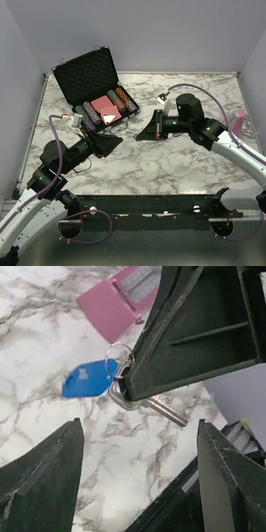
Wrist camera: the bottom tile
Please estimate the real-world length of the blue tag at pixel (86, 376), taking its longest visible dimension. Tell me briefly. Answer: I'd guess 2.7 centimetres.
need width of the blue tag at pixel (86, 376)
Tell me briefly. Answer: Around 1.6 centimetres, I'd say.
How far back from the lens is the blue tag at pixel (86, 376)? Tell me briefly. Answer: Its depth is about 20.3 centimetres.
